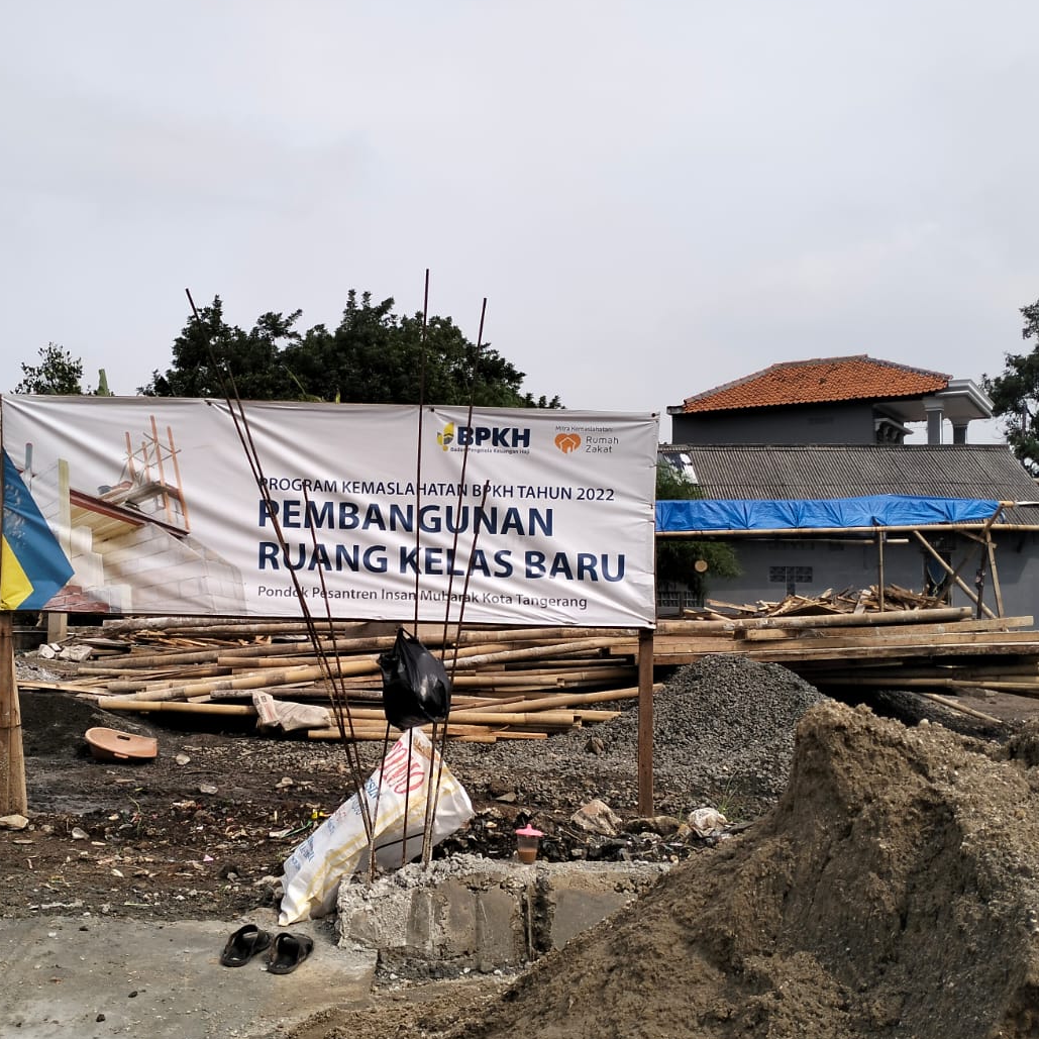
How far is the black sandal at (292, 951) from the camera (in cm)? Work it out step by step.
Opposite edges: (270, 952), (312, 952)
True size ~ 17.5 cm
Size in pixels = 312 - 270 = 42 px
Focal length ~ 1200 px
Distance from the camera = focal length * true size / size in pixels = 1200 * 17.5 / 42 = 500.0 cm
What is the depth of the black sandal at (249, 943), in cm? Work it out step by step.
Opposite edges: (221, 964), (268, 931)
True size ~ 24.7 cm
Size in pixels = sqrt((268 - 221)**2 + (964 - 931)**2) = 57 px
Distance from the camera = focal length * true size / size in pixels = 1200 * 24.7 / 57 = 520.0 cm
